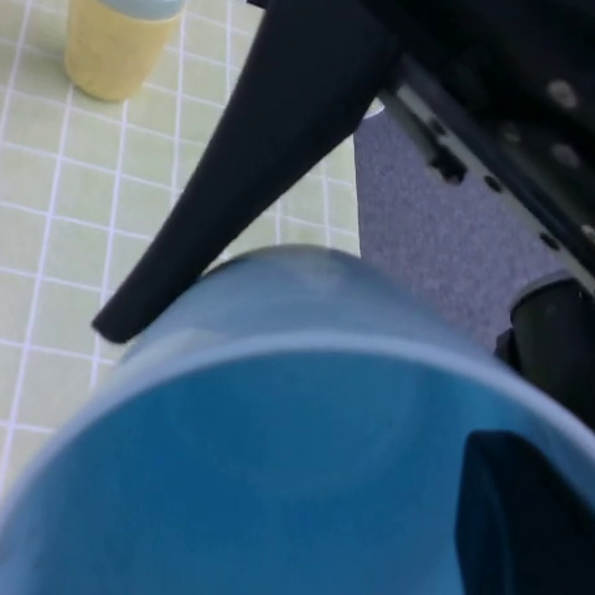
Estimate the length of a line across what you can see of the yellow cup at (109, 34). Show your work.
Physical span ≈ 8.2 cm
Edges: (66, 34), (177, 34)
Span in the image = 177 - 66 = 111 px
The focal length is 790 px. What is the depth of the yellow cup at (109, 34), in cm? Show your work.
Depth = focal length × physical span / span in the image = 790 × 8.2 / 111 = 58.4 cm
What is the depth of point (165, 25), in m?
0.564
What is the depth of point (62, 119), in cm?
59.2
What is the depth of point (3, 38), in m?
0.622
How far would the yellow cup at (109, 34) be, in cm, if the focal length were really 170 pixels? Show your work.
Depth = focal length × physical span / span in the image = 170 × 8.2 / 111 = 12.6 cm
